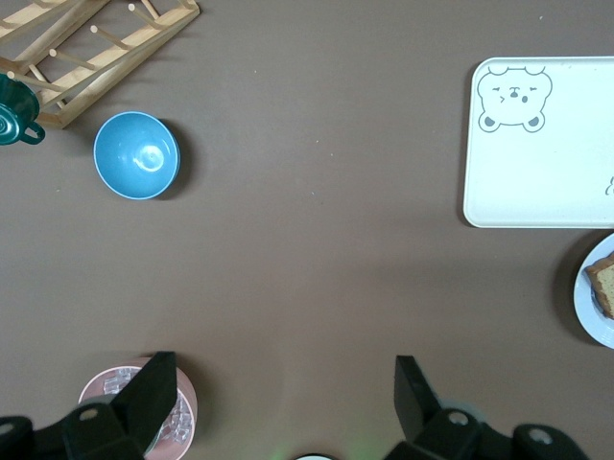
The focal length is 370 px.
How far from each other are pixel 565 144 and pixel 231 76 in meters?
0.550

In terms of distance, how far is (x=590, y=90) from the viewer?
57.8cm

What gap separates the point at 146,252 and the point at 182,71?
314 mm

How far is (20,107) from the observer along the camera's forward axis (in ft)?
1.600

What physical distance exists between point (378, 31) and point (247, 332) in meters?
0.550

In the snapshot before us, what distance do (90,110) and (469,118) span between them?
626mm

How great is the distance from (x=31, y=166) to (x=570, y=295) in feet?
3.149

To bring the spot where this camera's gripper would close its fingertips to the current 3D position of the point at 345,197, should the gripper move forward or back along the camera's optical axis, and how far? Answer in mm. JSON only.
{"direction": "forward", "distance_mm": 461}

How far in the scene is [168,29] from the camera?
0.568 m

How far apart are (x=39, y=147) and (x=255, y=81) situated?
1.276 feet

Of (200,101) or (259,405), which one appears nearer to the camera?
(200,101)

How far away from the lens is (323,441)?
0.701 metres

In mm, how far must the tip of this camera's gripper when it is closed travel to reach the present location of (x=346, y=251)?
483

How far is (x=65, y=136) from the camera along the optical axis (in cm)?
62.7

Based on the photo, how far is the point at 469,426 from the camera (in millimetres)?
101

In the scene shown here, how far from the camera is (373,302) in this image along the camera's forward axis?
65.3cm

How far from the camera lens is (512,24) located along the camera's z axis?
1.868ft

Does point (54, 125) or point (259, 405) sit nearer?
point (54, 125)

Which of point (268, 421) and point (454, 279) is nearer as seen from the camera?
point (454, 279)

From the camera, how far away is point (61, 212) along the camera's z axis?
0.649m

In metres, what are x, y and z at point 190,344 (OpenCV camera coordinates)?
(-0.220, 0.203, 0.681)

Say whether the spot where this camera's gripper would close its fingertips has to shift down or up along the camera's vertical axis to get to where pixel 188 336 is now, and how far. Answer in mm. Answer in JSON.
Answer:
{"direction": "down", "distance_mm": 126}

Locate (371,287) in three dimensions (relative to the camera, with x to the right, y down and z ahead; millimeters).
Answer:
(108, 94, 649)

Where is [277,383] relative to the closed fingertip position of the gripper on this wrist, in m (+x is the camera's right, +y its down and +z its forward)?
(-0.049, 0.215, 0.522)

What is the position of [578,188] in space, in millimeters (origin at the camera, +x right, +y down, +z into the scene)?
(442, -76, 605)
